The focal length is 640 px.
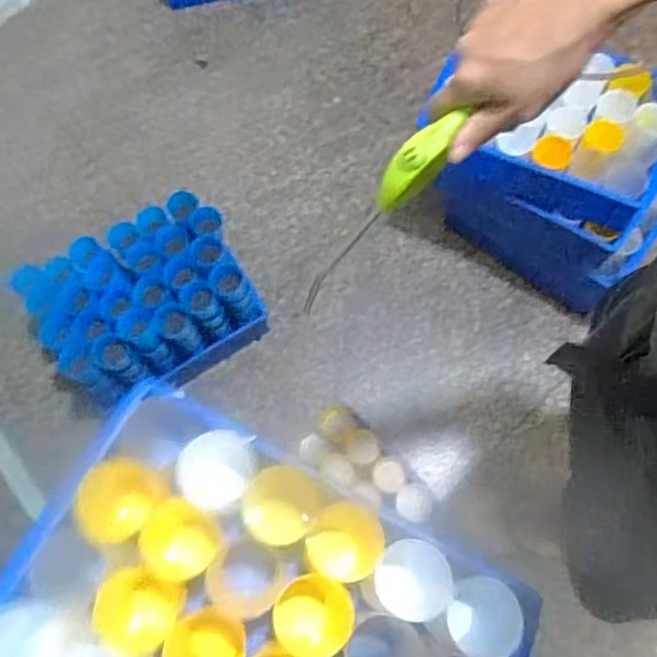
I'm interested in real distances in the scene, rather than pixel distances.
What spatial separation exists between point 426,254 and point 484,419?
389 mm

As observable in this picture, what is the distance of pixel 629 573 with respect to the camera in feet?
2.169

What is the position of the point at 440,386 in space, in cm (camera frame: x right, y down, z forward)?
(23.6, 12.3, 134.9)

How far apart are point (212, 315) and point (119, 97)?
0.746m

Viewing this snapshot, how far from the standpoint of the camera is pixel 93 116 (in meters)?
1.559

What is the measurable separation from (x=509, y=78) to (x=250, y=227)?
1.123 m

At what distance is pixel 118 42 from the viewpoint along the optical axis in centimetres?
164.3

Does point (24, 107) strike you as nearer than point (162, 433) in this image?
No

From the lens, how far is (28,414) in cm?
134.7

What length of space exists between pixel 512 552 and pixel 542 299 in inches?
20.58

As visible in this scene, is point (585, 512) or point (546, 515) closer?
point (585, 512)

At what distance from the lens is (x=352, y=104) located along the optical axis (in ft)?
5.187

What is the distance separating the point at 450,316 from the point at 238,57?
0.868m

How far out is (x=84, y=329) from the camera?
114.2 cm

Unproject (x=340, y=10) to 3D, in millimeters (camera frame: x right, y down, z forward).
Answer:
(31, -827, 1662)

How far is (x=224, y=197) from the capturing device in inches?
59.18

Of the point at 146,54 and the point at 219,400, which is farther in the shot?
the point at 146,54

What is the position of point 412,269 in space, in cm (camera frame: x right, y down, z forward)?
(18.9, -13.3, 143.2)

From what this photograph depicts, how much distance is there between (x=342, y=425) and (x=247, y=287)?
310mm

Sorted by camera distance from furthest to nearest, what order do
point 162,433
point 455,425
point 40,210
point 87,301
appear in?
point 40,210 → point 455,425 → point 87,301 → point 162,433

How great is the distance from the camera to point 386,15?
5.431ft

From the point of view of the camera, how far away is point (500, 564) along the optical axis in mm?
1156

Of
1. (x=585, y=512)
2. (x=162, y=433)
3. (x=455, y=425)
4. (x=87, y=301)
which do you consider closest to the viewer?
(x=162, y=433)
